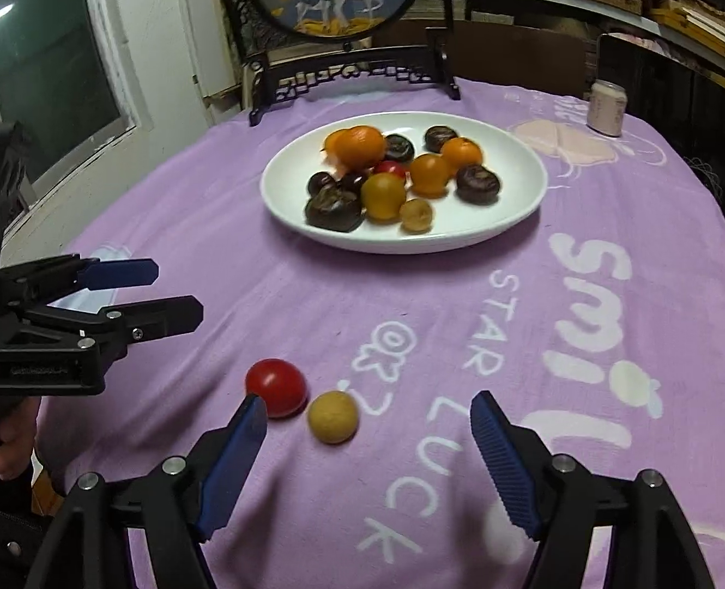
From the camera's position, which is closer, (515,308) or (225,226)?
(515,308)

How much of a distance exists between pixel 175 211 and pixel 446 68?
52.5cm

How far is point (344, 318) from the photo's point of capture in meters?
0.211

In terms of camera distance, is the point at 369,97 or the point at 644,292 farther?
the point at 369,97

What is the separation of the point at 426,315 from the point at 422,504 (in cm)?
11.2

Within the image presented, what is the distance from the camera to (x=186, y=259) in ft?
0.895

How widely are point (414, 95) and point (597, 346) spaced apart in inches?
22.31

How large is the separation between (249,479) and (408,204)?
20.6 cm

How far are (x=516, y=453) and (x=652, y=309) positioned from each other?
7.79 inches

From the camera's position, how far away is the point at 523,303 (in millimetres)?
201

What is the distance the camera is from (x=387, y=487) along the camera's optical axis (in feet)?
0.451

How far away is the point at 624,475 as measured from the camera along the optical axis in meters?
0.113

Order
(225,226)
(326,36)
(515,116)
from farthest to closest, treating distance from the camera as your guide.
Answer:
(326,36), (515,116), (225,226)

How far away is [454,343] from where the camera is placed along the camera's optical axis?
0.616 feet

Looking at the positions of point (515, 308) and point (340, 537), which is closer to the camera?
point (340, 537)

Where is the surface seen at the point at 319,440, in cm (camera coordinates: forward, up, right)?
(15.8, -7.4, -2.2)

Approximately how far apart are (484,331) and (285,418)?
0.409 feet

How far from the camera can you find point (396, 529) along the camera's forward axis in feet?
0.400

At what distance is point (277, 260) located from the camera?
259mm

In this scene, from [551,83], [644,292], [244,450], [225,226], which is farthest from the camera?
[551,83]

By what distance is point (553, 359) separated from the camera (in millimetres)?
169

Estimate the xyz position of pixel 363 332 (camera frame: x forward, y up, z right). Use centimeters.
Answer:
(20.2, -2.3, 0.0)

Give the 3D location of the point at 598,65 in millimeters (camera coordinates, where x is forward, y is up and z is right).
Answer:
(707, 781, 775)
